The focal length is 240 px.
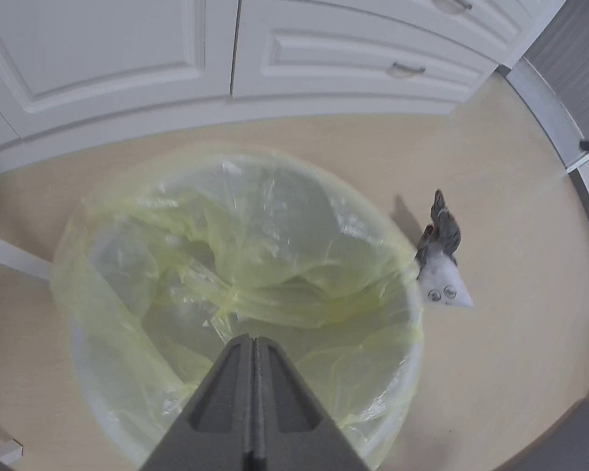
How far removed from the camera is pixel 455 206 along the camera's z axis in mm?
592

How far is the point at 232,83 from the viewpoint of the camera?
1.200 ft

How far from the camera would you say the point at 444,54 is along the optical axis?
17.37 inches

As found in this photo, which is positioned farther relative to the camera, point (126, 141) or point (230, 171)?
point (126, 141)

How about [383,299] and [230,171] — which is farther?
[383,299]

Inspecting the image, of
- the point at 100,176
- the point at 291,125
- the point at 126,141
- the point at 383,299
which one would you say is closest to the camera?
the point at 383,299

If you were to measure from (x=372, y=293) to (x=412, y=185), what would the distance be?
0.467m

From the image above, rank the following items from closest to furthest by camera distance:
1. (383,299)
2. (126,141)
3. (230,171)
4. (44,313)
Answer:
(230,171), (383,299), (44,313), (126,141)

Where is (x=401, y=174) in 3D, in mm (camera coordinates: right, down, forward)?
(264, -143, 564)

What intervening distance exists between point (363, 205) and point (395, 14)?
1.325 feet

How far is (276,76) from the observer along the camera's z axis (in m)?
0.383

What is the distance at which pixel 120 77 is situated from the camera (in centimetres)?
25.8

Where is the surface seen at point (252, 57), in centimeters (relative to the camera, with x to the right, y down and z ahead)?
(-6.0, -28.9, 32.8)

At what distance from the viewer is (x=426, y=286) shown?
43.5cm

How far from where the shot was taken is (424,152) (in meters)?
0.629

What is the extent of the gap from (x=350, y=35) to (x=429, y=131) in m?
0.462

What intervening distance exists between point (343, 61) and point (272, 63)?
14.5 cm

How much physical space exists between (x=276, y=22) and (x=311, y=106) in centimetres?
23.7

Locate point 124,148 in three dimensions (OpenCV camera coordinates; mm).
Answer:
(-329, -170, 380)

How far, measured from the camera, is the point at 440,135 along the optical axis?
2.267ft

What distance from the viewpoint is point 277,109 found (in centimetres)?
47.8

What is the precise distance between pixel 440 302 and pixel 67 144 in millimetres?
772

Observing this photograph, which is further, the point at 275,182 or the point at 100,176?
the point at 100,176
